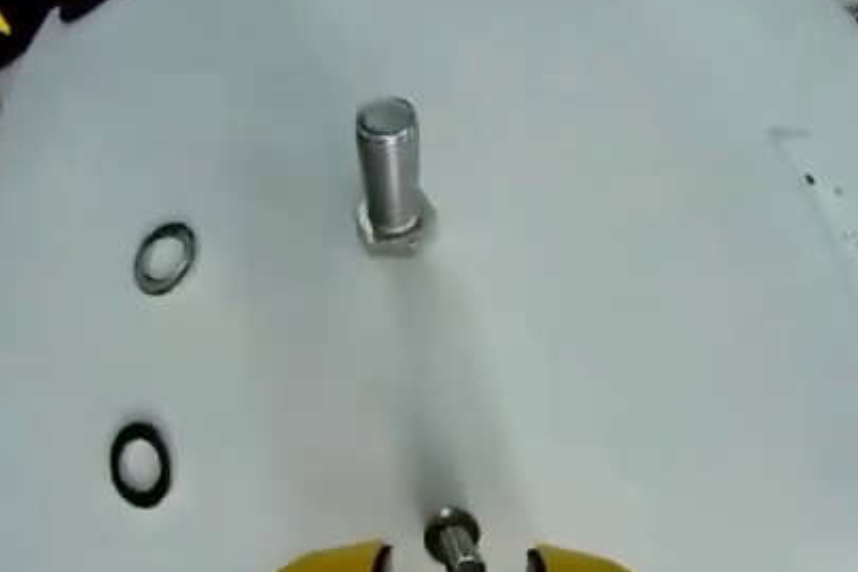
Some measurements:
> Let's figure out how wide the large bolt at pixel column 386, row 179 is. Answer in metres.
roughly 0.019 metres
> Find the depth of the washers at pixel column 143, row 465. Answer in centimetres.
roughly 15.3 centimetres
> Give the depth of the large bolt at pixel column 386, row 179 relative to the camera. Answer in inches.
roughly 5.3 inches
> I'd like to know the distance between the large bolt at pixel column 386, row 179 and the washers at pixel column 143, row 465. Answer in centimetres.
roughly 14.7 centimetres
